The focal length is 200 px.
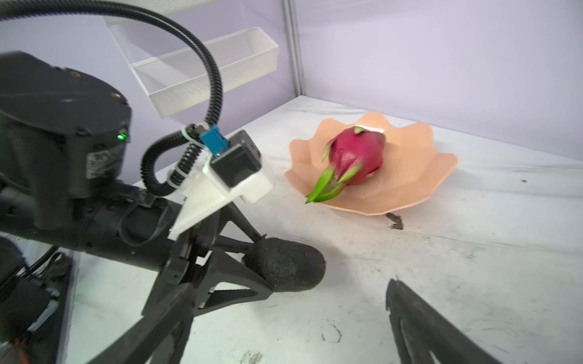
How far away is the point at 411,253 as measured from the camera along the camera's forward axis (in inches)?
10.41

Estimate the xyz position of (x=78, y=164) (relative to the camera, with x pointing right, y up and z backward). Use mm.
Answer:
(-115, 5, -112)

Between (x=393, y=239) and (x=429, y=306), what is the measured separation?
9.22 inches

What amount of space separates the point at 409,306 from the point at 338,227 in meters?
0.244

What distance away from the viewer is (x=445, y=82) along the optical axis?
1.415ft

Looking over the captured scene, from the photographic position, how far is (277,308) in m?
0.249

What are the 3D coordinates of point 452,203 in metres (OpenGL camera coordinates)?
(0.246, -0.039, -0.306)

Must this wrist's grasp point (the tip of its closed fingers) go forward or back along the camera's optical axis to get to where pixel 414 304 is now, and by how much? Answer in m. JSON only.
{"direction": "back", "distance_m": 0.020}

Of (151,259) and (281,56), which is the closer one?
(151,259)

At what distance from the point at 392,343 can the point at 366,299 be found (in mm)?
42

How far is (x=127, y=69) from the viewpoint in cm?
48.1

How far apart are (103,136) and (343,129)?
1.283 ft

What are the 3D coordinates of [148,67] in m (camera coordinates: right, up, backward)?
(-0.335, 0.243, -0.491)

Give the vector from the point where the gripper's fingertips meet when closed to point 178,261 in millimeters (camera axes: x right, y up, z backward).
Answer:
(-78, -8, -54)

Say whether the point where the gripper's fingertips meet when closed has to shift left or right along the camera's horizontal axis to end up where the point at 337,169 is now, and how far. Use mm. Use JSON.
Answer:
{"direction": "right", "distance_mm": 76}

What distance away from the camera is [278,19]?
66.0 centimetres

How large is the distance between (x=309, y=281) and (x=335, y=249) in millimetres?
98

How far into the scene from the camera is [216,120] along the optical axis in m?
0.154

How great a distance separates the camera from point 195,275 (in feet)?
0.541

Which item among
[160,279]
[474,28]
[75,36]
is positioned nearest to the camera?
[160,279]

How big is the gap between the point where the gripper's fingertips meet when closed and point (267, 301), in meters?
0.191

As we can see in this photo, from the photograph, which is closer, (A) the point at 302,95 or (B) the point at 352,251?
(B) the point at 352,251

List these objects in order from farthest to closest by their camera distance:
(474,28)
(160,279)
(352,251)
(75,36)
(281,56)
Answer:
1. (281,56)
2. (75,36)
3. (474,28)
4. (352,251)
5. (160,279)

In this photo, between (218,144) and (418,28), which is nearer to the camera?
(218,144)

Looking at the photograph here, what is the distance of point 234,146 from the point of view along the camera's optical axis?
0.467ft

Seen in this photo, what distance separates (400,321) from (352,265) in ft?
0.648

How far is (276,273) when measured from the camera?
7.89 inches
